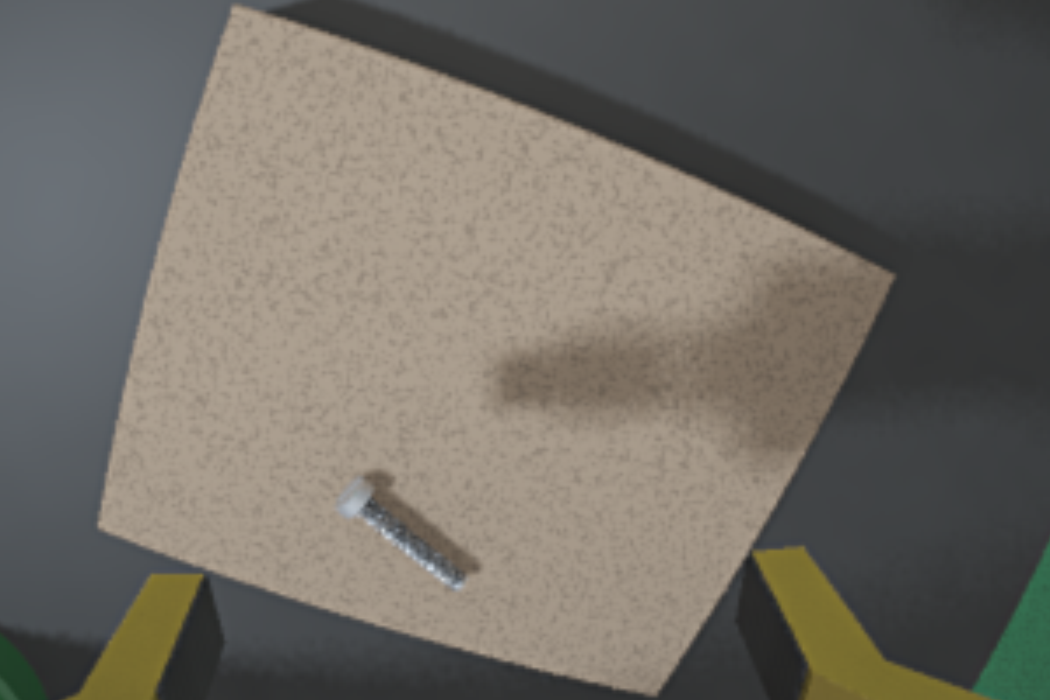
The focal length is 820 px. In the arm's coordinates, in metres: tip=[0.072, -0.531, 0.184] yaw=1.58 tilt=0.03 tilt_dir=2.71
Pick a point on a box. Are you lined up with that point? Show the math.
Box: at (467, 362)
Where the gripper would land: (465, 392)
Offset right in the image ≈ 0.000 m
Offset up in the image ≈ 0.008 m
Image right, in the arm's axes = (cos(yaw), sin(yaw)) = (cos(1.58), sin(1.58)) = (-0.009, 1.000)
Image up, in the arm's axes = (-sin(yaw), cos(yaw)) = (-1.000, -0.009)
Move = offset right × image right + offset up × image up = 0.000 × (-0.009, 1.000) + 0.008 × (-1.000, -0.009) = (-0.008, 0.000) m
New position = tip + move = (0.072, -0.531) + (-0.008, 0.000) = (0.064, -0.531) m
Length of the move = √((-0.008)² + 0.000²) = 0.008 m
Lined up (within 0.02 m)? 0.008 < 0.02, so yes
